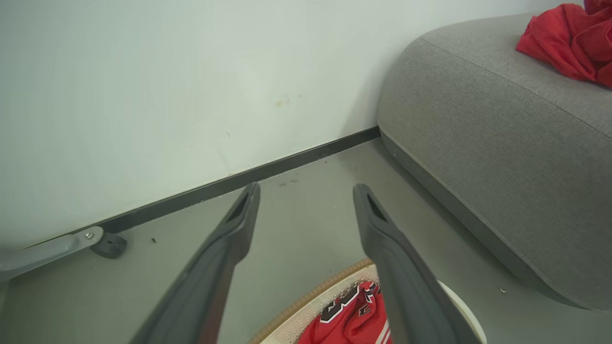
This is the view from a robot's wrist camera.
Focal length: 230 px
Compute the depth of the basket at pixel <310, 301> in camera coordinates. Measure in millimeters. Leave out the unit. 314
Estimate how far from the lens the point at <495, 148> is. Measure in millimeters. Leave out the unit. 371
Depth reading at the jersey at pixel <353, 319>? Measure in millimeters. Leave out the unit. 342
What's the range from the camera to the point at <122, 237>? Measure in millimeters. Leave out the unit. 508
Check whether the point at <71, 99> lies at a greater depth than the point at <404, 296>. yes
Between the point at <404, 24> and the point at <369, 169>, how much farther out is the latter? Measure in millimeters. Leave out the unit. 165
